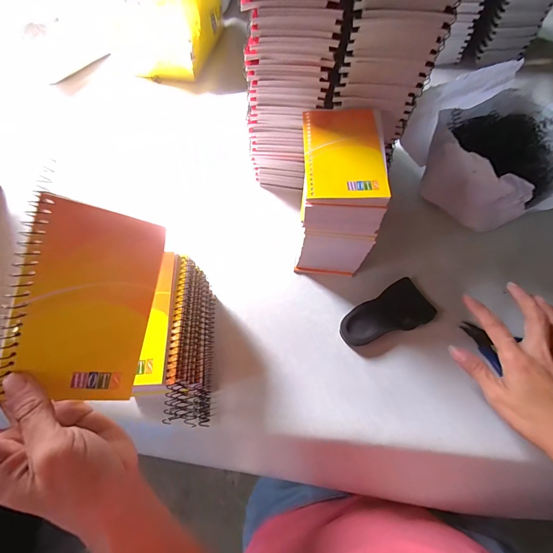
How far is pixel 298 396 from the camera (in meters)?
0.383

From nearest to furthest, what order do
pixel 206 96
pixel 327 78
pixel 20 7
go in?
pixel 327 78 → pixel 206 96 → pixel 20 7

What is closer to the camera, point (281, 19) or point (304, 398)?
point (281, 19)

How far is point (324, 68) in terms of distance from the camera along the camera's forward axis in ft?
1.123

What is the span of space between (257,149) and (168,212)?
185 millimetres

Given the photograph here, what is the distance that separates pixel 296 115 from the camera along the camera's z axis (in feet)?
1.293

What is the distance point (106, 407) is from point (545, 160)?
2.244 feet

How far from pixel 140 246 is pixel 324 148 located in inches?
8.59

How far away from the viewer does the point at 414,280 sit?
1.443ft

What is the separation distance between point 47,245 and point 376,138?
326 millimetres

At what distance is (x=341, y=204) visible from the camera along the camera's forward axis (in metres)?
0.325

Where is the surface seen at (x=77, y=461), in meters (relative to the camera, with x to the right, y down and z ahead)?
(-0.113, 0.104, 0.185)

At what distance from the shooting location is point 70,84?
636mm

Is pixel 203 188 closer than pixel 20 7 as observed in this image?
Yes

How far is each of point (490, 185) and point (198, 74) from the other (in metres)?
0.566

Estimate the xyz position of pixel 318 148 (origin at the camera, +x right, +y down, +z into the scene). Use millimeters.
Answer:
(44, -135, 340)

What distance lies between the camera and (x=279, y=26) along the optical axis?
310mm

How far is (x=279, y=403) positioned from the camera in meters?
0.380

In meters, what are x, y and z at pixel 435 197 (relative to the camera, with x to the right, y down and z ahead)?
(0.231, -0.116, 0.478)

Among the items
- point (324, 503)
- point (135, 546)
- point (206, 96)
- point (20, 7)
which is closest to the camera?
point (135, 546)

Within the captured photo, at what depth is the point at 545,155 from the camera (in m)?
0.491

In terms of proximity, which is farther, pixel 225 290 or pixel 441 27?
pixel 225 290

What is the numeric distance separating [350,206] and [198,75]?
0.515 m
